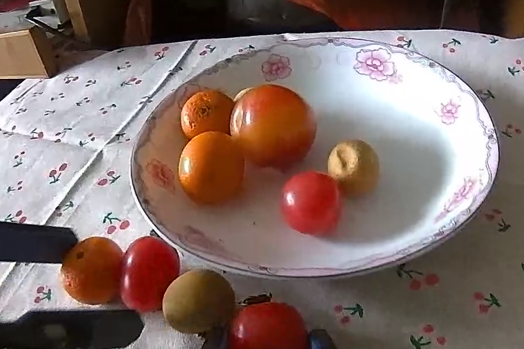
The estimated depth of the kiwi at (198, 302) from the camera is 0.168 m.
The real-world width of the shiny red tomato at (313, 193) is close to 0.026 m.
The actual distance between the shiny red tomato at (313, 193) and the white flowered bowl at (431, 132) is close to 0.088 m.
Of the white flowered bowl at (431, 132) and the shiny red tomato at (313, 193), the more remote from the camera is the white flowered bowl.
